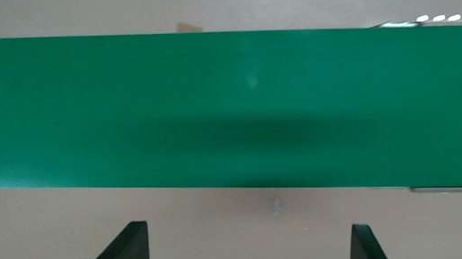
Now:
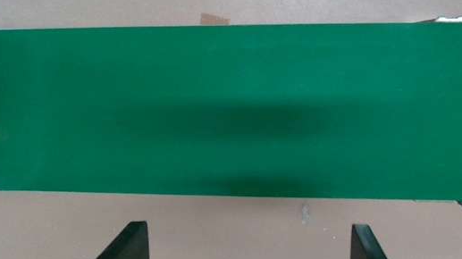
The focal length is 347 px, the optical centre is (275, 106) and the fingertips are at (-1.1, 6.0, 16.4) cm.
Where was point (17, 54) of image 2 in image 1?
[7, 61]
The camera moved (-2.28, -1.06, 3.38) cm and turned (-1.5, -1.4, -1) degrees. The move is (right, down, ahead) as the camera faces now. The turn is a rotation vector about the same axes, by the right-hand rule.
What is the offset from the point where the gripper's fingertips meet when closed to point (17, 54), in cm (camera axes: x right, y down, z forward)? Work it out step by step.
Same point in image 1: (7, 61)
Lens distortion: small
Corrected for the turn = (7, 61) rotated by (1.5, 1.4, 1) degrees = (20, 48)
Parallax in y = 48 - 54 = -6 px, too small to triangulate
Depth ~ 29.4 cm
Right of the camera ~ -22.2 cm
Down from the camera ~ -4.5 cm
Offset = (right, down, depth) - fingertips = (-22.2, -4.5, 29.4) - (-1.1, 6.0, 16.4) = (-21.1, -10.5, 13.0) cm
Between the fingers? no
